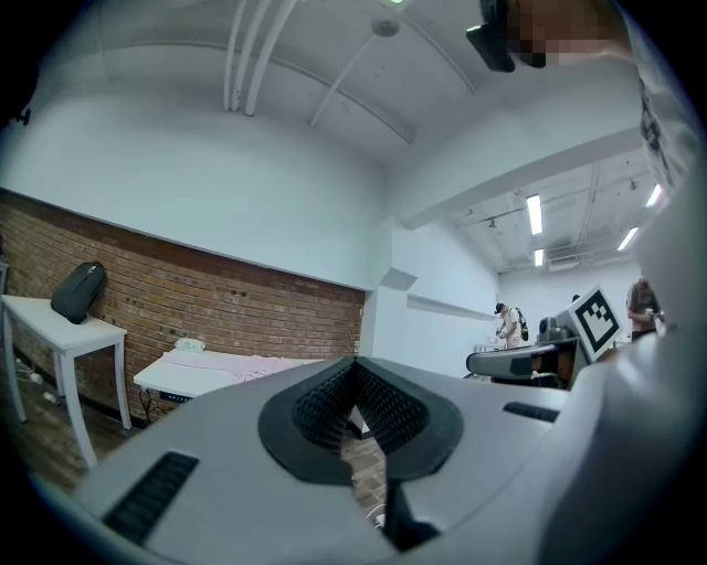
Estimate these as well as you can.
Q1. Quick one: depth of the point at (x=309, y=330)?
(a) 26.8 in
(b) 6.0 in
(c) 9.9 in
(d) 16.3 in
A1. (a)

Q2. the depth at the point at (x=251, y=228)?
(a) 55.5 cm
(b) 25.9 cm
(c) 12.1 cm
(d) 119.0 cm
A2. (a)

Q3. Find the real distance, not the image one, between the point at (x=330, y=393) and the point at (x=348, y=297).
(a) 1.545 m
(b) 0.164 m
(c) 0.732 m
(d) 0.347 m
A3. (c)

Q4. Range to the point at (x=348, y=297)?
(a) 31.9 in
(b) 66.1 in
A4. (a)

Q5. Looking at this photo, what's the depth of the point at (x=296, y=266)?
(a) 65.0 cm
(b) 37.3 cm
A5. (a)

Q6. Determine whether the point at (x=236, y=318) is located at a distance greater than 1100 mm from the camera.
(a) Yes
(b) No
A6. (b)

